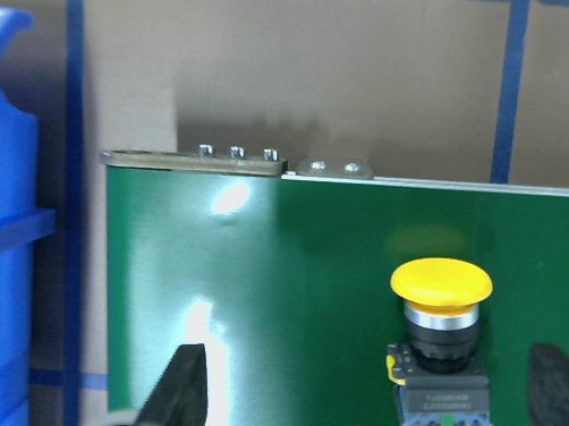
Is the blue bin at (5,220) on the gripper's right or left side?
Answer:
The answer is left.
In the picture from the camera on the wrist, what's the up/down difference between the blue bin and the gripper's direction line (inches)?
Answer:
Target offset 0.7 in up.
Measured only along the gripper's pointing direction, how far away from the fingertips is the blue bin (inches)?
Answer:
I'd say 4.1 in.
